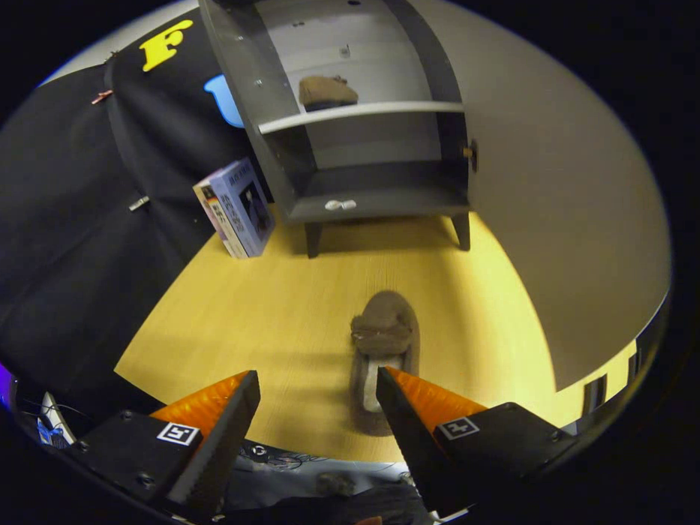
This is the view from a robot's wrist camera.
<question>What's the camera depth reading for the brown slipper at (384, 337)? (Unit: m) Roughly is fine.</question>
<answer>roughly 0.27 m</answer>
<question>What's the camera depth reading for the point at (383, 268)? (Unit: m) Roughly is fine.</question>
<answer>roughly 0.44 m</answer>
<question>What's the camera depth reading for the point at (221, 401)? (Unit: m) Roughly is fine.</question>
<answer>roughly 0.09 m</answer>
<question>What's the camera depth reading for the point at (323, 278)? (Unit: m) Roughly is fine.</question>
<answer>roughly 0.45 m</answer>
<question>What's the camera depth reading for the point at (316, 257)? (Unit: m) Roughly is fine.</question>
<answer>roughly 0.50 m</answer>
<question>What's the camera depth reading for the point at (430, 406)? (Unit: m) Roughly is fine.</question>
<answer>roughly 0.09 m</answer>
